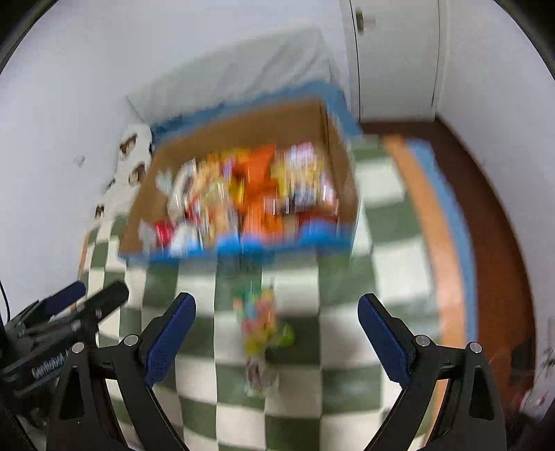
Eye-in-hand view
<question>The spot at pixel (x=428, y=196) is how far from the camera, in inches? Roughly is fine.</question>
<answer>It's about 10 inches away.</answer>
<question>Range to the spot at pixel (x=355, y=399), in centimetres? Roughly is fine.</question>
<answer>Estimated at 20 centimetres.</answer>
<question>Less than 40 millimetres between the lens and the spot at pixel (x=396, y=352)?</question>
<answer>Nope</answer>
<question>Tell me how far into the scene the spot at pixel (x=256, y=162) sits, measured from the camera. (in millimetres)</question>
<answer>Its depth is about 339 millimetres.</answer>
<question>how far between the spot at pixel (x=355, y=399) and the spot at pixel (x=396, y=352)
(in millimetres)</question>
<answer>It's about 215 millimetres.</answer>
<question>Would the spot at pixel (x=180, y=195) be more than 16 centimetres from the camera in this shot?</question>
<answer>Yep</answer>
